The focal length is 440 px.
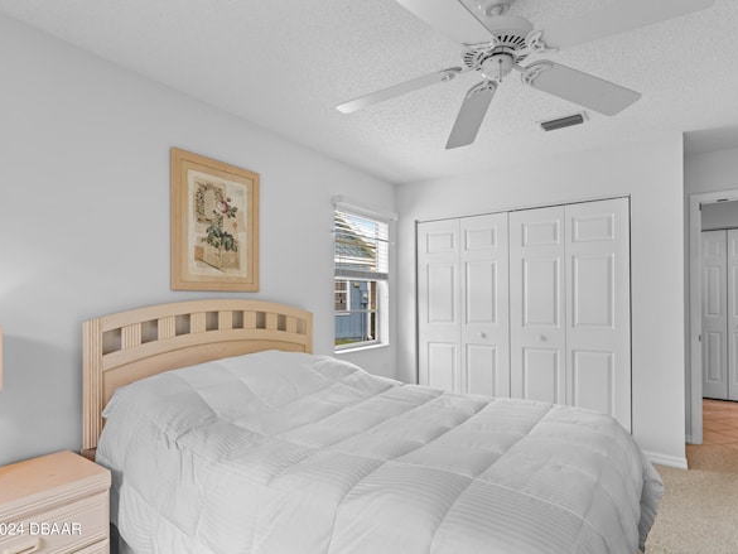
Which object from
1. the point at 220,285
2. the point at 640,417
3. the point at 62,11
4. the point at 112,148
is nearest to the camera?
the point at 62,11

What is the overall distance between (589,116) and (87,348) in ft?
10.9

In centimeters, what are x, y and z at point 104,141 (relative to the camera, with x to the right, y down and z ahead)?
(-136, -69, 231)

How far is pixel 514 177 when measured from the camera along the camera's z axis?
4.10 meters

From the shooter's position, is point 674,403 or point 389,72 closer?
point 389,72

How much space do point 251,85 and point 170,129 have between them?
1.78 ft

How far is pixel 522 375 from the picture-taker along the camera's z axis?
4.03m

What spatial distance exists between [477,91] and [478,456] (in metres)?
1.46

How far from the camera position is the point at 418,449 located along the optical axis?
168 centimetres

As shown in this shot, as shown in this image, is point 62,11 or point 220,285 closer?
point 62,11

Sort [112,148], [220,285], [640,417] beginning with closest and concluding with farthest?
1. [112,148]
2. [220,285]
3. [640,417]

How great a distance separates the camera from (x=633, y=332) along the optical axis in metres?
3.50

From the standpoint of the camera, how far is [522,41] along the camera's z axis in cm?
158

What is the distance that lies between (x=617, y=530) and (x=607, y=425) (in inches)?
29.7

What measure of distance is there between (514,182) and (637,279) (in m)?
1.35

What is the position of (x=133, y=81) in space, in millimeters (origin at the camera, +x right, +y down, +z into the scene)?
(-1280, -1064, 2443)

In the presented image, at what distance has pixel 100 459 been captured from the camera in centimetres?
205

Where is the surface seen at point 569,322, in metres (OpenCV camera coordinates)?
(1.74, 0.39, 3.81)

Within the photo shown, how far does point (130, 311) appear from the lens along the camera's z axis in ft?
7.69

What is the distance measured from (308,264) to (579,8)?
2462 mm

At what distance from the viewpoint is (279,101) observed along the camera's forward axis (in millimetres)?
2808

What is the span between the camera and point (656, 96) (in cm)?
269

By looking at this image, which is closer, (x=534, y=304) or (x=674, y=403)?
(x=674, y=403)
